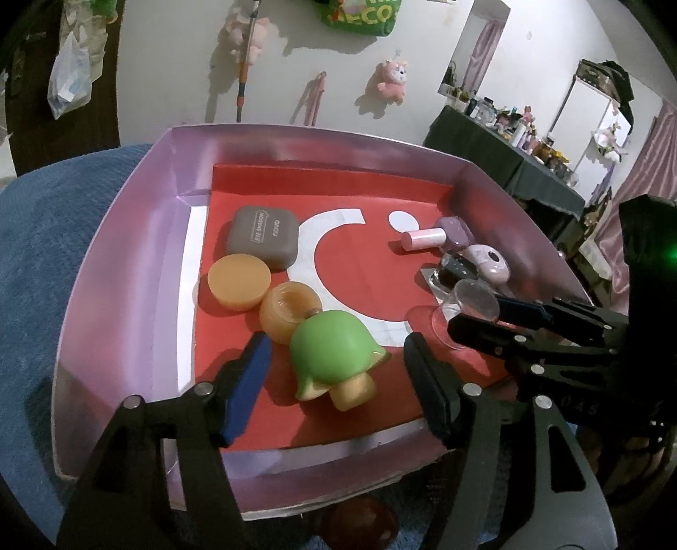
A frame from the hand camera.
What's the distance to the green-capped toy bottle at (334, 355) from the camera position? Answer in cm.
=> 10.6
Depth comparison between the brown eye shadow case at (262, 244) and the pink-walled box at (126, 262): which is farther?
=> brown eye shadow case
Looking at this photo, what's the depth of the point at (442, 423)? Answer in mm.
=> 64
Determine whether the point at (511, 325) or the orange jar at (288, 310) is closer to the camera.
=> orange jar at (288, 310)
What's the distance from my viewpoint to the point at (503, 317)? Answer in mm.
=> 163
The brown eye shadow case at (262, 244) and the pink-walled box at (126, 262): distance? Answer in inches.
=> 3.4
